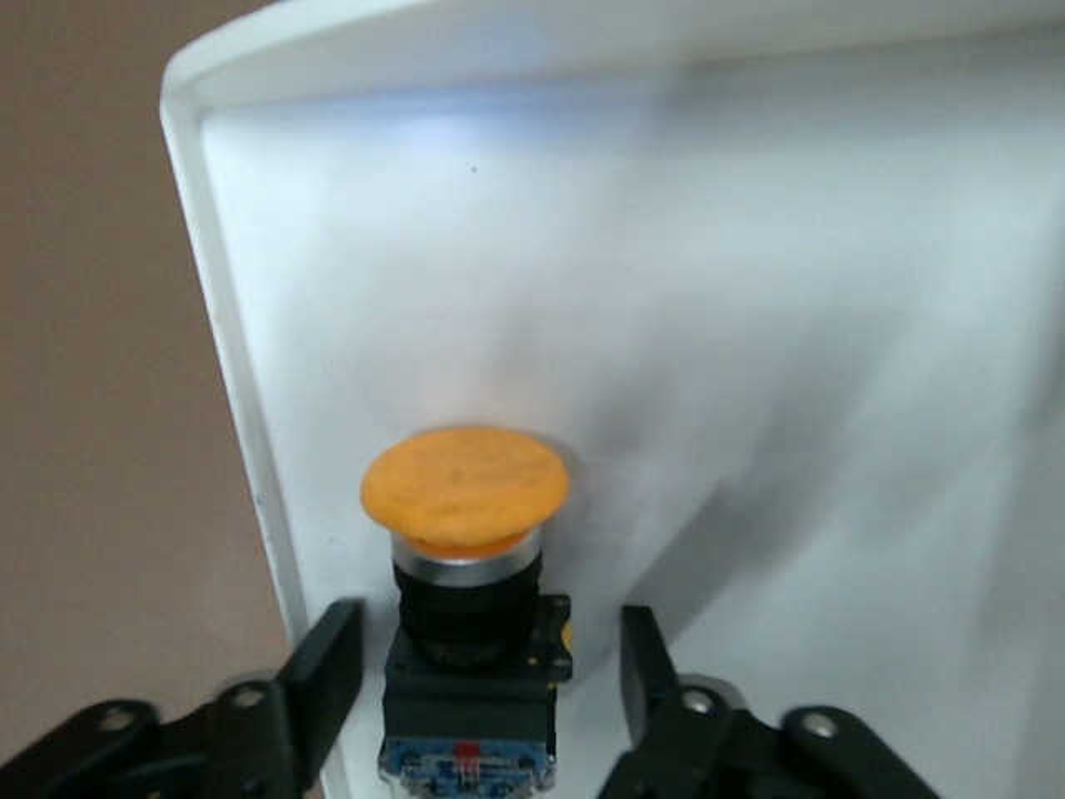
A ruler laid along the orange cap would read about 3.9 cm.
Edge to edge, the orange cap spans 2.6 cm.
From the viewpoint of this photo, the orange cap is 12.2 cm away.
